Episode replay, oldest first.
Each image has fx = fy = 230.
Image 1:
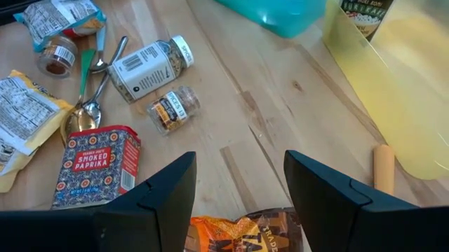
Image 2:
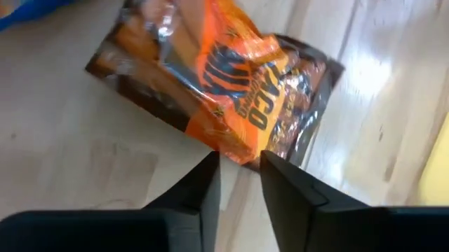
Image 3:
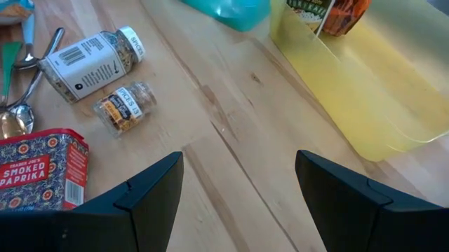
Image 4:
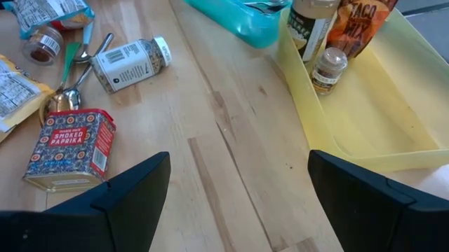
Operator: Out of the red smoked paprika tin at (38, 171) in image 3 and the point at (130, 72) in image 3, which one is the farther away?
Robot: the point at (130, 72) in image 3
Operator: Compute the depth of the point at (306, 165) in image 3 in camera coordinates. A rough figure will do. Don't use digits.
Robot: ten centimetres
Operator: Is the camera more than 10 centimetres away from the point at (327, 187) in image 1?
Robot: no
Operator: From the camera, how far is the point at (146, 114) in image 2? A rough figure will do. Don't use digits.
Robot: eleven centimetres
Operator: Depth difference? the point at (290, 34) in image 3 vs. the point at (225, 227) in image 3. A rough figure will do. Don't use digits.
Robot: nine centimetres
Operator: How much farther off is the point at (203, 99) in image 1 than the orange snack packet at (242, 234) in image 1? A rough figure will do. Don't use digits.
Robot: ten centimetres
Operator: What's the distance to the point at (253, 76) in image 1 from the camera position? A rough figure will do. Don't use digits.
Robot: thirty-two centimetres
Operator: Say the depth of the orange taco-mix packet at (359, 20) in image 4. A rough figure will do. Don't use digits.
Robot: thirty-four centimetres
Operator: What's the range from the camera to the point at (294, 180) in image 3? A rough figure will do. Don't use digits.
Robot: twenty-three centimetres
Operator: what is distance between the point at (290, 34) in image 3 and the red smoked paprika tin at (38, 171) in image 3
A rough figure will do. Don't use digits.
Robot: thirty centimetres
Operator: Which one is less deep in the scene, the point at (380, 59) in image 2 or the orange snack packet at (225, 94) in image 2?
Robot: the orange snack packet at (225, 94) in image 2
